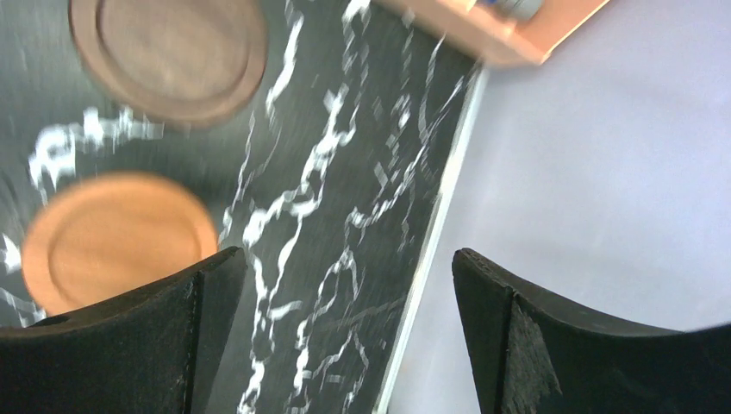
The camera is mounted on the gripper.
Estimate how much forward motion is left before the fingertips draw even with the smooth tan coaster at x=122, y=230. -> 0.037 metres or so.
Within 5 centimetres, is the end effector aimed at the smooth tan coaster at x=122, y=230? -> no
